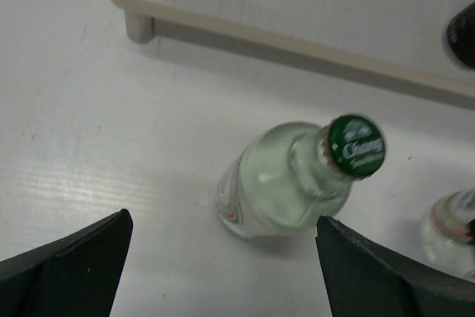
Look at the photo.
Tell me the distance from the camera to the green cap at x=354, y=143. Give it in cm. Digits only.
12.9
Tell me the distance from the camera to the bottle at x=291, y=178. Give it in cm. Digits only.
15.9
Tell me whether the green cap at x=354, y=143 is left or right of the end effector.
right
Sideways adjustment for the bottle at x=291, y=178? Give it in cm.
3.3 to the right
